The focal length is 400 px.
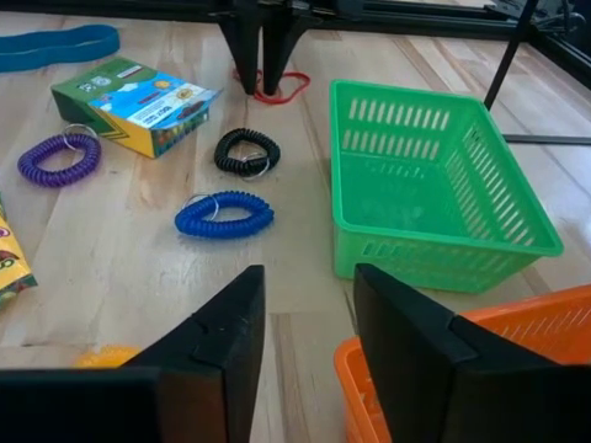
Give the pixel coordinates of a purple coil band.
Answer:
(58, 156)

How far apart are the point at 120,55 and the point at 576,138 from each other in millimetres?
459

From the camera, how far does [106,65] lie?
33.0cm

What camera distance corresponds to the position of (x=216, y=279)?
228mm

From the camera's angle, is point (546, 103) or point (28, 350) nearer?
point (28, 350)

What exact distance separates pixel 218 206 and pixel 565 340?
0.205m

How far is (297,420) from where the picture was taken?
18.0cm

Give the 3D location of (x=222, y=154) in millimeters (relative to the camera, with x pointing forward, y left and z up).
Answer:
(295, 54, 49)

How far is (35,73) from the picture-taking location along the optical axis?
0.360 m

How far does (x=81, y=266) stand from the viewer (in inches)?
8.73

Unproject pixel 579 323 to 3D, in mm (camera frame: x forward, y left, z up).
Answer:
(193, -134, -48)

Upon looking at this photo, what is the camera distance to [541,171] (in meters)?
0.346

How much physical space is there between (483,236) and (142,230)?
0.214 m

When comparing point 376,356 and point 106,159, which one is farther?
point 106,159

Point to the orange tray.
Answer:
(578, 357)

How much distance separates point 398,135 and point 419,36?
0.982 feet

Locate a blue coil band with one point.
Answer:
(225, 214)

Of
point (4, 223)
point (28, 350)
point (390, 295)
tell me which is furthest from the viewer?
point (4, 223)

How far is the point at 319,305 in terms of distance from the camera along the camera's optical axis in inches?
8.84

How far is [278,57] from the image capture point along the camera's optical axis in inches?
14.22
